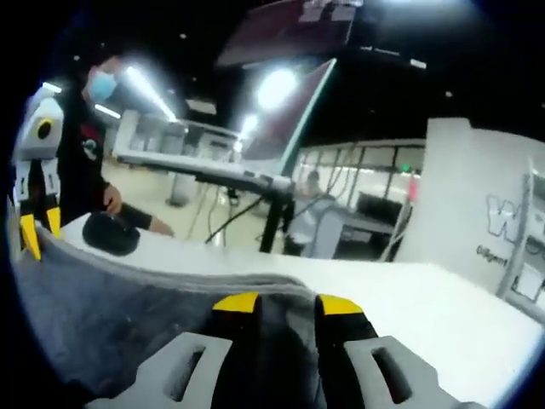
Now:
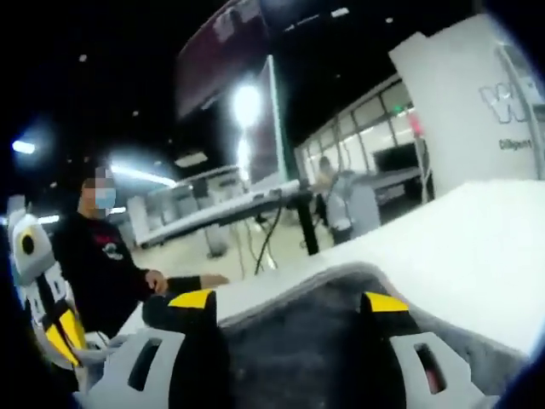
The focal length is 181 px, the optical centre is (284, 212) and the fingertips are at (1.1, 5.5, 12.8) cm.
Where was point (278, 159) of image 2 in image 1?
[285, 152]
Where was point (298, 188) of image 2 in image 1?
[287, 187]
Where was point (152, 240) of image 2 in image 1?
[127, 158]
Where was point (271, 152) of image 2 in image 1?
[276, 139]
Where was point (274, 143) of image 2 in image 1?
[289, 135]
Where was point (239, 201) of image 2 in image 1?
[229, 168]
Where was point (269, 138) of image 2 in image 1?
[281, 128]
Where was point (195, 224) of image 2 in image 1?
[176, 165]
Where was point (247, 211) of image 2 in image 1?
[230, 181]
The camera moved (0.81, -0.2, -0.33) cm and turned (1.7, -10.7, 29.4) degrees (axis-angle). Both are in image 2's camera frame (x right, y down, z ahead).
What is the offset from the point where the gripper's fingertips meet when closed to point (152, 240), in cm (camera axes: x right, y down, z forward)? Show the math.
Match in image 1: (127, 158)
Lens distortion: too large to triangulate
Estimated depth ~ 22.8 cm
Right of the camera ~ -20.9 cm
Down from the camera ~ 4.5 cm
Offset = (right, down, depth) - fingertips = (-20.9, 4.5, 22.8) - (1.1, 5.5, 12.8) = (-22.0, -1.0, 10.0) cm
Between the fingers? no
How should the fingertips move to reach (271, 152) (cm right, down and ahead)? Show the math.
Match in image 1: (276, 139)
Lens distortion: small
With the camera's turn undone = (276, 139) rotated by (-1.7, 10.7, -29.4) degrees = (275, 150)
Shift in x = 275 - 271 = 4 px, too small to triangulate
Estimated depth ~ 29.9 cm
Right of the camera ~ -2.2 cm
Down from the camera ~ -10.2 cm
Offset = (right, down, depth) - fingertips = (-2.2, -10.2, 29.9) - (1.1, 5.5, 12.8) = (-3.3, -15.7, 17.1) cm
Between the fingers? no
